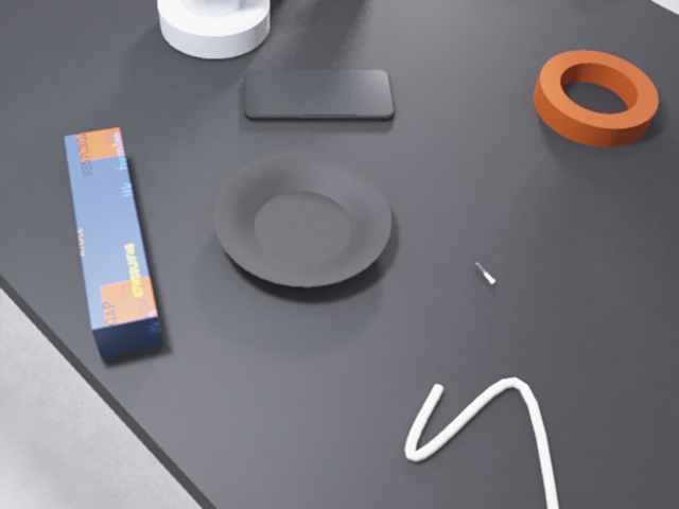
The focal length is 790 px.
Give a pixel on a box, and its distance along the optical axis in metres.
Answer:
(110,245), 0.589 metres

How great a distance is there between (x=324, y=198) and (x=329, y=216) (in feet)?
0.068

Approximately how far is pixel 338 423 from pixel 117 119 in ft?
1.193

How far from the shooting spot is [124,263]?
580mm

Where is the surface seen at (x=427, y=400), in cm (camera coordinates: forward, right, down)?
(57.2, 6.4, 10.6)

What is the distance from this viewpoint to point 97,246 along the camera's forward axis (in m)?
0.588

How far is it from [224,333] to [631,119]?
0.433 m

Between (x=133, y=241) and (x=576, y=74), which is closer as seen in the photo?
(x=133, y=241)

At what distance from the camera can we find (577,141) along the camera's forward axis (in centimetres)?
75.1

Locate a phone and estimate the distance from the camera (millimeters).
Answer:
(317, 95), 755 millimeters

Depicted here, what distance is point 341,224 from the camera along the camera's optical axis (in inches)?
26.12

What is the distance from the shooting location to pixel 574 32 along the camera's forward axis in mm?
859

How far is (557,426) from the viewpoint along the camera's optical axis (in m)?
0.566

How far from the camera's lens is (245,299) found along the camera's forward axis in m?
0.615

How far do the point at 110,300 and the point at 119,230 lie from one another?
0.212 feet

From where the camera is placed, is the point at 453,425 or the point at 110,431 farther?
the point at 110,431

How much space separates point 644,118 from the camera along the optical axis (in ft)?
2.435

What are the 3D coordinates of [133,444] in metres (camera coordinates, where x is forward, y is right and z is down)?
(1.400, -0.368, 0.339)

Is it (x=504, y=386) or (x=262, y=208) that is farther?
(x=262, y=208)
